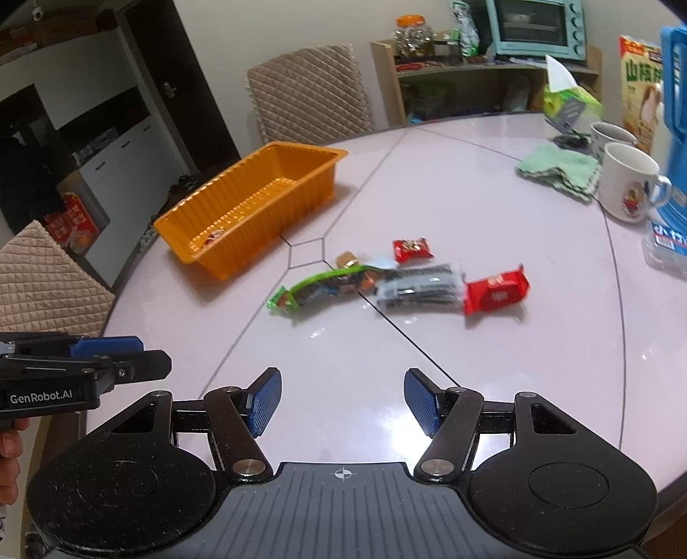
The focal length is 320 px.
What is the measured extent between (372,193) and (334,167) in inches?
2.72

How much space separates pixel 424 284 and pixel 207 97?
122.60 inches

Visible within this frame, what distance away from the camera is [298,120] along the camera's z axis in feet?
3.668

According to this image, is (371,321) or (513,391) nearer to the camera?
(513,391)

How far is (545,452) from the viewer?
0.180 feet

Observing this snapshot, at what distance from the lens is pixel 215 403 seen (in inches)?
3.35

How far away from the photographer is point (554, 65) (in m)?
0.434

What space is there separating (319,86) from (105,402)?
1190 millimetres

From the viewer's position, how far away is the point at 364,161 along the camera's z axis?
1.794 ft

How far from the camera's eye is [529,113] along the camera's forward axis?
1.888 feet

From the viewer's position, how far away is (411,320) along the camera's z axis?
0.980 ft

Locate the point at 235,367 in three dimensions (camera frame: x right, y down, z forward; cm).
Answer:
(-11.1, 7.3, 31.5)

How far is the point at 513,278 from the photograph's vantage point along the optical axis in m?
0.255

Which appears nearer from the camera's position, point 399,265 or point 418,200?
point 399,265

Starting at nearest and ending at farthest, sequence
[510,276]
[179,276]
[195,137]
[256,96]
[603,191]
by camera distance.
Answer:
[510,276]
[603,191]
[179,276]
[256,96]
[195,137]

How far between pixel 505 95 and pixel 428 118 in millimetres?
384

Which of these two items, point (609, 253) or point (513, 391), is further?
point (609, 253)

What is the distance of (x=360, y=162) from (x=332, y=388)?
422 mm

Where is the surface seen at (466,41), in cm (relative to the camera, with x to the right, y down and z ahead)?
(49.4, -101.8, 90.7)

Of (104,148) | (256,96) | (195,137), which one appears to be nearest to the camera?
(256,96)

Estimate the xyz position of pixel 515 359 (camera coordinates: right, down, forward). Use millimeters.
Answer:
(148, 53, 242)

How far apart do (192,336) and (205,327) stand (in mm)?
21

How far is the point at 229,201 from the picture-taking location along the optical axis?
1.752ft
